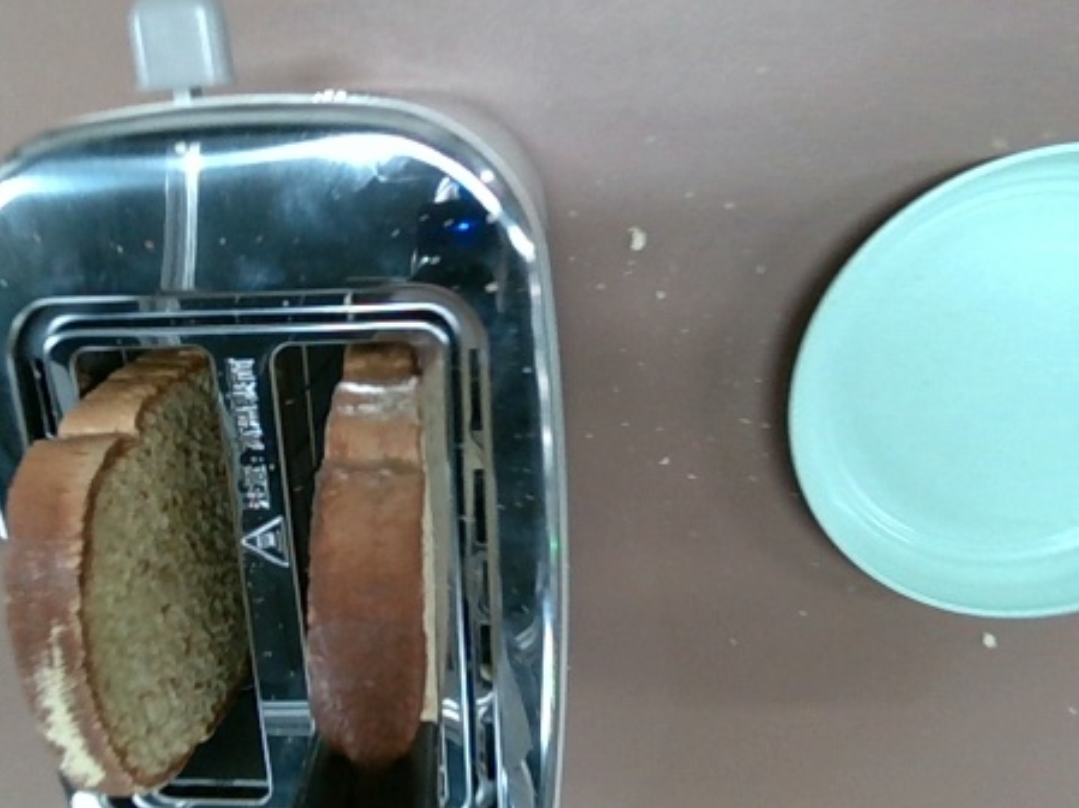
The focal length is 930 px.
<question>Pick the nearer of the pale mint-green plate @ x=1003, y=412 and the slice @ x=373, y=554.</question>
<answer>The slice.</answer>
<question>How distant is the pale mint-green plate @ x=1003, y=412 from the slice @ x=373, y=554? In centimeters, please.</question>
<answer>35.9 cm.</answer>
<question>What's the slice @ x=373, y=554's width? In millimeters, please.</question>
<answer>16 mm.</answer>
